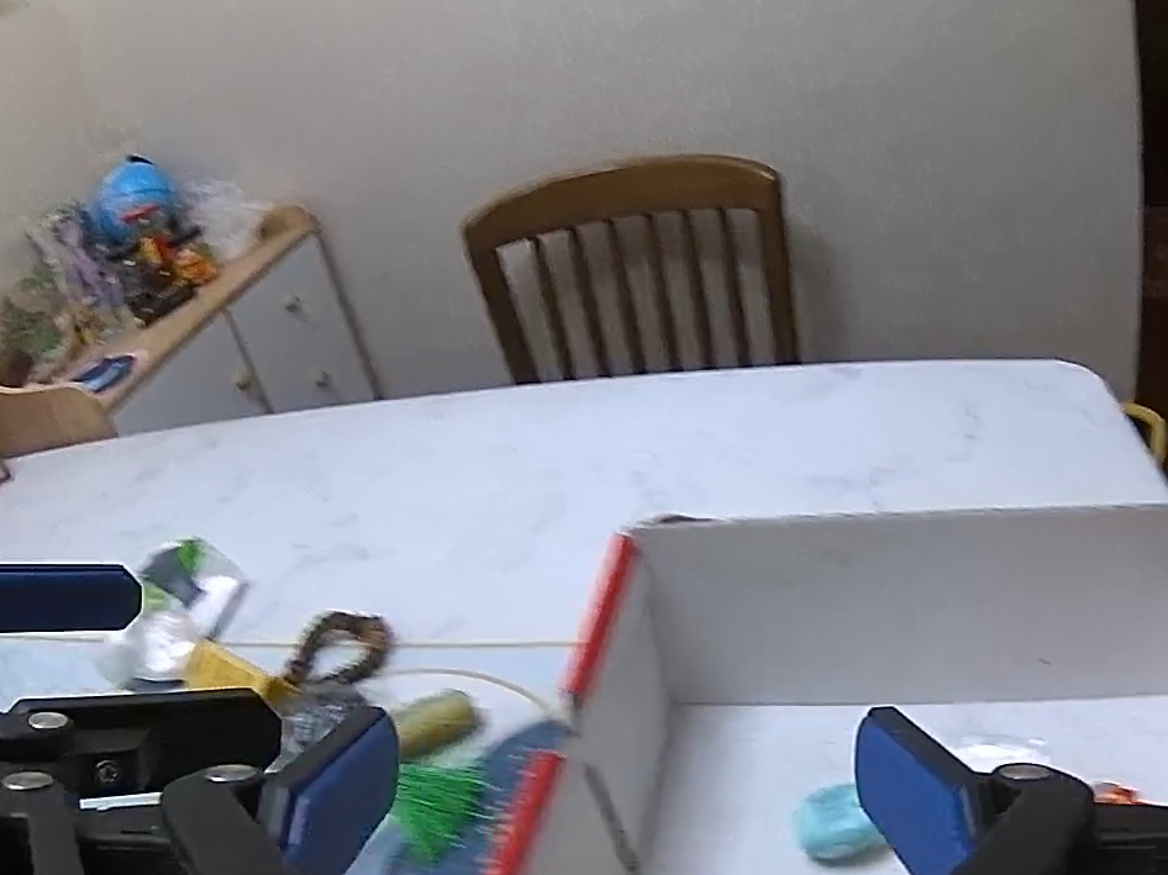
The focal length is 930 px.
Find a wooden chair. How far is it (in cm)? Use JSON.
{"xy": [638, 261], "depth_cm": 129.5}
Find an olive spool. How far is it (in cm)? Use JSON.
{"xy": [441, 720], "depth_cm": 44.9}
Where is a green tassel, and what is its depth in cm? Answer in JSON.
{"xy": [441, 804], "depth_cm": 41.8}
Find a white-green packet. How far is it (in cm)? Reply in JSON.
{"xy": [194, 594], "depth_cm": 58.3}
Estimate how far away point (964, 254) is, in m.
1.282
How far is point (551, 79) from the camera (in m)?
1.224
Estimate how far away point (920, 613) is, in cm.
38.2
